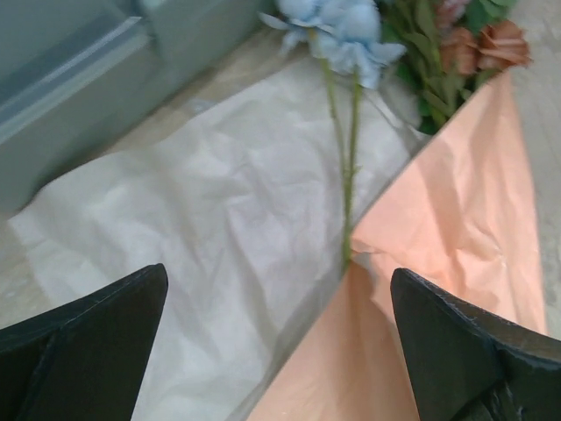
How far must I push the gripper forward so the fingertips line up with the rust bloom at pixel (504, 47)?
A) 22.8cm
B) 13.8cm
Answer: A
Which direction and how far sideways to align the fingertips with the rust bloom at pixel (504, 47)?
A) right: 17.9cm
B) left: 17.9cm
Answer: A
